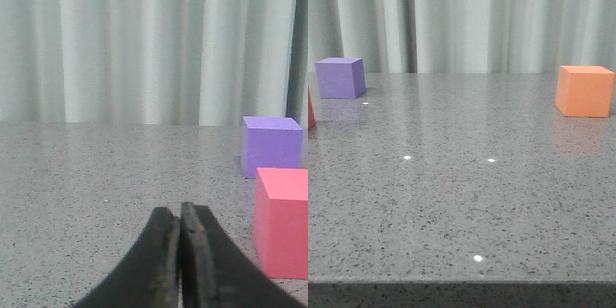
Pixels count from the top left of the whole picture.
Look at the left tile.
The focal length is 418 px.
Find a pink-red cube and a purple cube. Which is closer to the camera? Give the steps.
Pink-red cube: pixel (305, 222), depth: about 28.4 cm
Purple cube: pixel (271, 145), depth: about 47.1 cm
Compare the depths: 28.4 < 47.1
Answer: pink-red cube
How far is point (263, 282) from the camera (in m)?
0.078
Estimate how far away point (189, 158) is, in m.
0.549
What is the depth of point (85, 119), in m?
0.734
